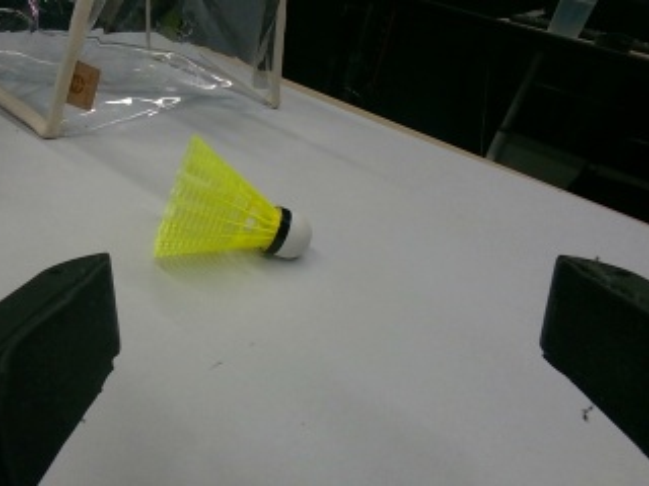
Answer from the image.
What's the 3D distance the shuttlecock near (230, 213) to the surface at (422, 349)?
11.6 centimetres

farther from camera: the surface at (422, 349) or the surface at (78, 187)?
the surface at (78, 187)

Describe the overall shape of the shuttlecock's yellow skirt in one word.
Cone

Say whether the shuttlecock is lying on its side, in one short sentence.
Yes, the shuttlecock is lying on its side.

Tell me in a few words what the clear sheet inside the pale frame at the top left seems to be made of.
Thin transparent plastic

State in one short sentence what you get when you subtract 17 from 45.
Subtracting 17 from 45 gives 28.

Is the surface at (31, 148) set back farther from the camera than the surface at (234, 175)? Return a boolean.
true

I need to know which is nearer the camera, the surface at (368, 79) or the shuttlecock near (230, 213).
the shuttlecock near (230, 213)

